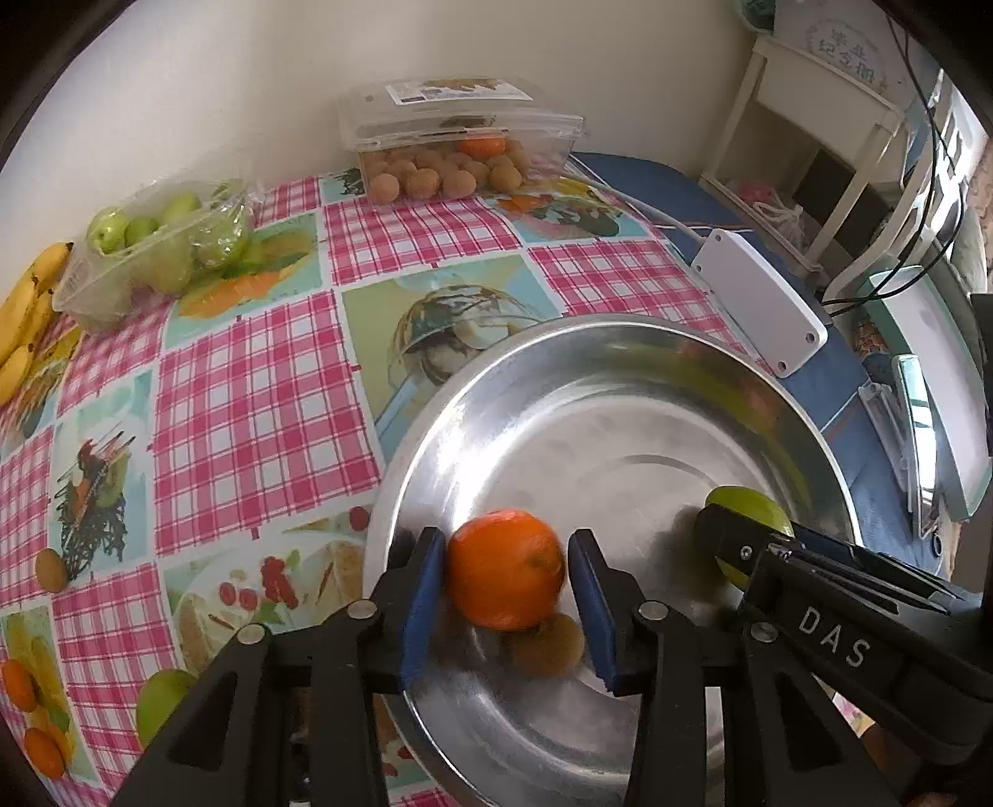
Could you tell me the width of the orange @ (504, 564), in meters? 0.035 m.
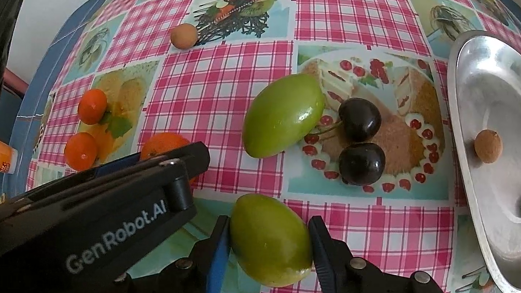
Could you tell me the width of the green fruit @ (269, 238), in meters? 0.039 m.
